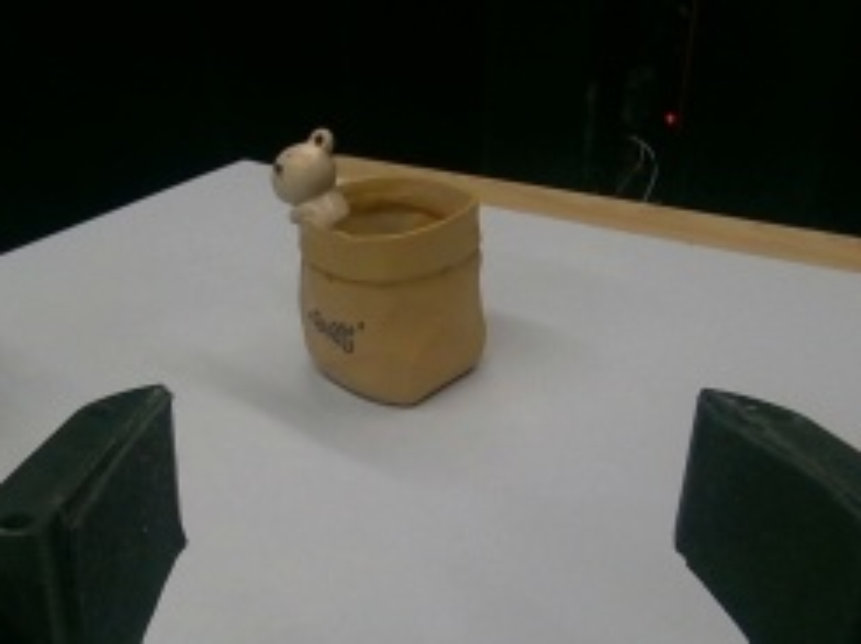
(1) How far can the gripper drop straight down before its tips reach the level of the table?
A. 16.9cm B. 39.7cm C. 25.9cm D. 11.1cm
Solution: D.
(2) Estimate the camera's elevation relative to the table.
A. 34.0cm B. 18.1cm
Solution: B.
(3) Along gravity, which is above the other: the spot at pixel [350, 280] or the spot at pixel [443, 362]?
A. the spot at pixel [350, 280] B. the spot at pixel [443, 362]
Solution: A.
